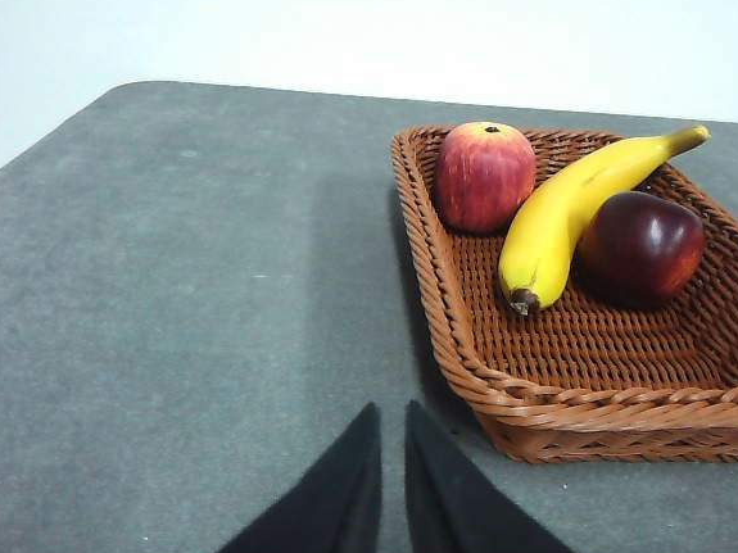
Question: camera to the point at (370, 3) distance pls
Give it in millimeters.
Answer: That's 636 mm.

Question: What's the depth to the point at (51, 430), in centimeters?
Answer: Maybe 26 cm.

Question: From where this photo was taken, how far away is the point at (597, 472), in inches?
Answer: Close to 10 in.

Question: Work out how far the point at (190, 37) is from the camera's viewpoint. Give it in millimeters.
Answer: It's 654 mm away.

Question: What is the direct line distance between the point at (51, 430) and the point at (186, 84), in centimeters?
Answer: The distance is about 52 cm.

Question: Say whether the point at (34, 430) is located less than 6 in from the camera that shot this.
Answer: No.

